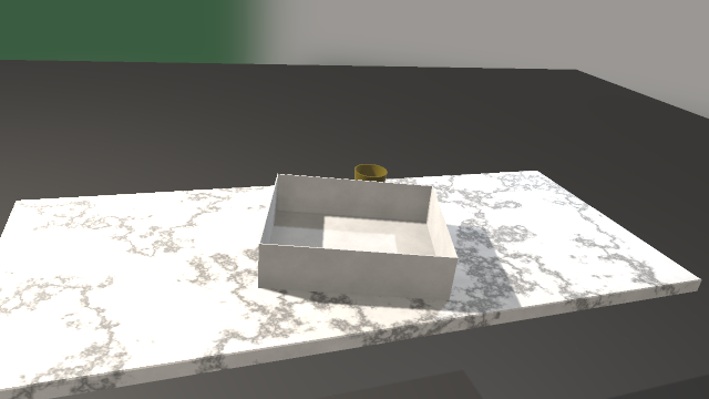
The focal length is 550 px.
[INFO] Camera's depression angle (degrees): 26
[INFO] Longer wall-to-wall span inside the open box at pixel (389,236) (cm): 32.8
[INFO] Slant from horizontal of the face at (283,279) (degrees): 90
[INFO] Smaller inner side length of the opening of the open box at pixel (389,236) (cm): 28.3
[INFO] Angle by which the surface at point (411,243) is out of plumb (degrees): 90
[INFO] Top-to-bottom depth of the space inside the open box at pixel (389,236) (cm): 8.6
